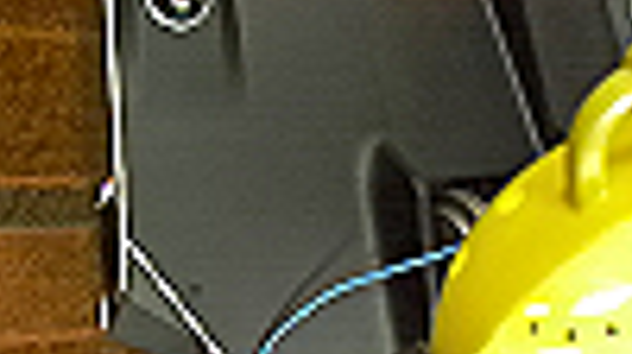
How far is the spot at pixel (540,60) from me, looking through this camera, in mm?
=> Its depth is about 587 mm.
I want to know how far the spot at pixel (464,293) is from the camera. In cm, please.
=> Looks like 15.3 cm.
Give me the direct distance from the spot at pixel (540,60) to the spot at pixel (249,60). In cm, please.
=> They're about 31.1 cm apart.
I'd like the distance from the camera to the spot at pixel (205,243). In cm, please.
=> About 44.7 cm.
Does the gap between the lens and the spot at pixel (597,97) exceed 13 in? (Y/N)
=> N
